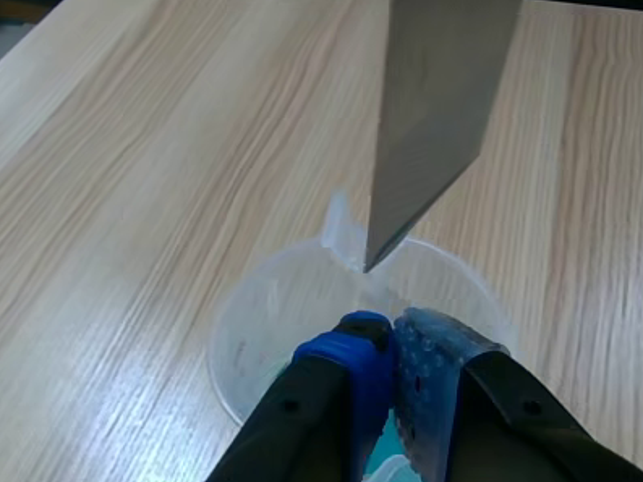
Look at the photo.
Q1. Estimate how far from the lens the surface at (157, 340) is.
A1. 306 millimetres

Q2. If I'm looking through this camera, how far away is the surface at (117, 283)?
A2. 332 millimetres

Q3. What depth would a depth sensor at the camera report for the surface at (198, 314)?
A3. 315 millimetres

